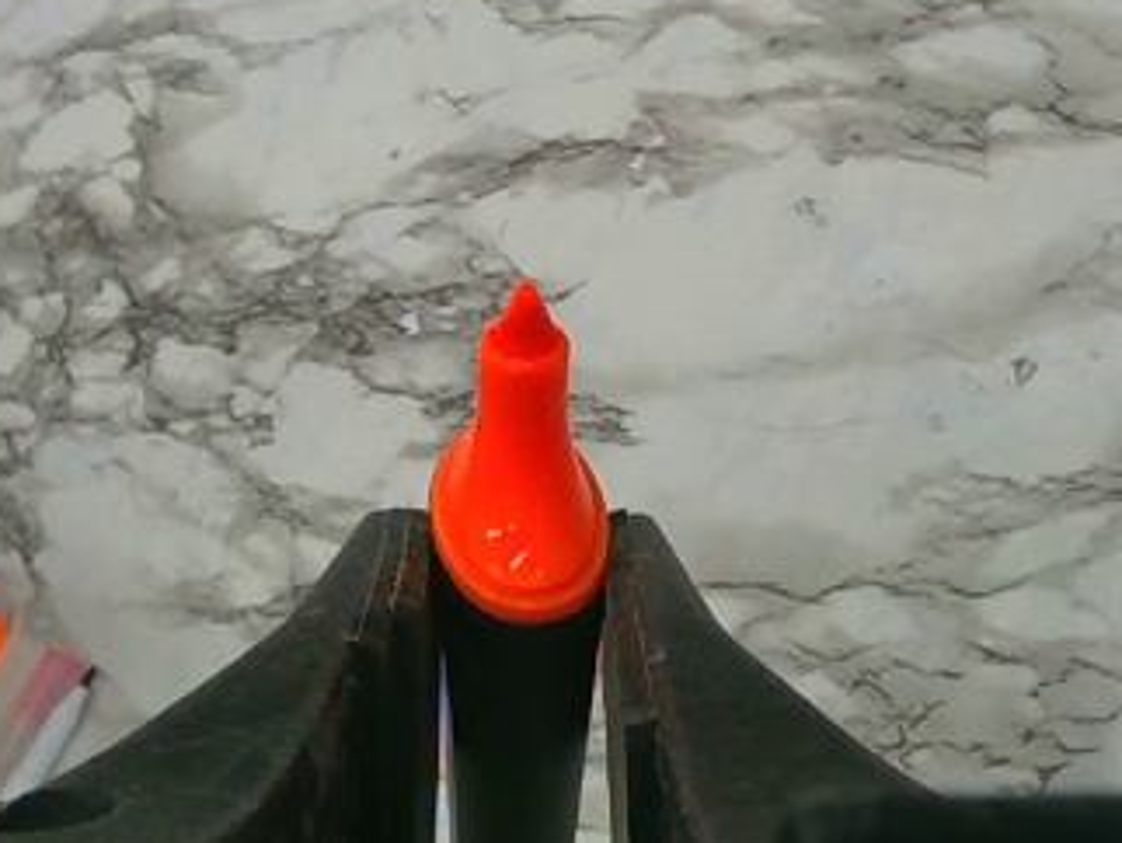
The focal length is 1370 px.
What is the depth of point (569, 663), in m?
0.13
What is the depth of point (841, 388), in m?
0.36
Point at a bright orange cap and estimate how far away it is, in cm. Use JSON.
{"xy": [520, 527], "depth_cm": 12.1}
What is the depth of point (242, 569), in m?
0.41
